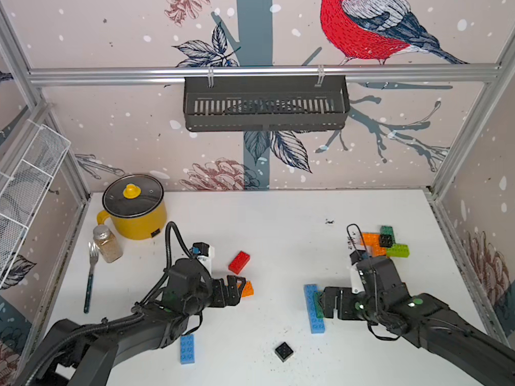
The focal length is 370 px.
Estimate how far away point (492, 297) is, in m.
1.005
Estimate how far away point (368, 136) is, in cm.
112.2
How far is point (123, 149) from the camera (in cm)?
114.7
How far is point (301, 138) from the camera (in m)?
1.132
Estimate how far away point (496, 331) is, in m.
0.976
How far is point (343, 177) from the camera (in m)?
1.227
